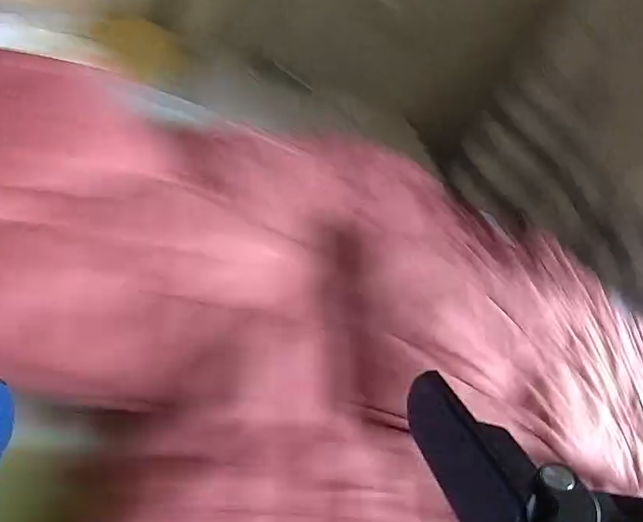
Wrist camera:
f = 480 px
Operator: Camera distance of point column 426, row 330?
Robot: 0.233 meters
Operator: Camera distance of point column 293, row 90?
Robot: 0.917 meters
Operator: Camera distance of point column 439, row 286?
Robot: 0.263 meters
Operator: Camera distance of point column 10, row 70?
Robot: 0.180 meters
